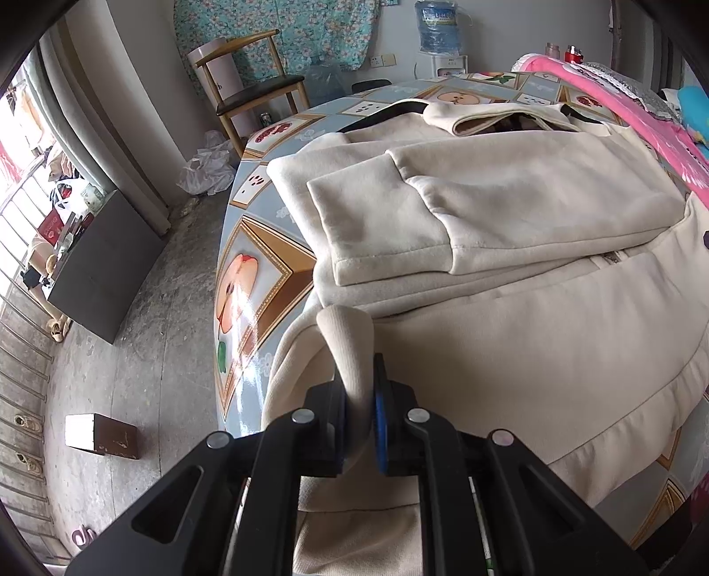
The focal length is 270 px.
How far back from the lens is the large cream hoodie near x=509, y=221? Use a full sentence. The depth of the large cream hoodie near x=509, y=221 is 6.0 inches.
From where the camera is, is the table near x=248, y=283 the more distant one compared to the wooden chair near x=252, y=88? no
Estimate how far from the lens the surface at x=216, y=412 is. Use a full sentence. Measured from the camera, the surface at x=216, y=412 is 25.3 inches away.
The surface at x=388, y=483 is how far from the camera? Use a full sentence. From the lens, the surface at x=388, y=483 is about 3.7 inches away.
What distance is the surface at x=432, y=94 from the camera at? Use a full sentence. The distance from the camera to the surface at x=432, y=94 is 13.5 inches.
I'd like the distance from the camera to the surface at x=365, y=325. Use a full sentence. Seen from the camera, the surface at x=365, y=325 lies at a depth of 4.5 inches.
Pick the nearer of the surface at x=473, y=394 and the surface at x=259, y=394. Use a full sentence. The surface at x=473, y=394 and the surface at x=259, y=394 differ in depth, and the closer of them is the surface at x=473, y=394.
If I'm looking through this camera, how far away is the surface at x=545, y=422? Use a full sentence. From the lens, the surface at x=545, y=422 is about 3.8 inches away.
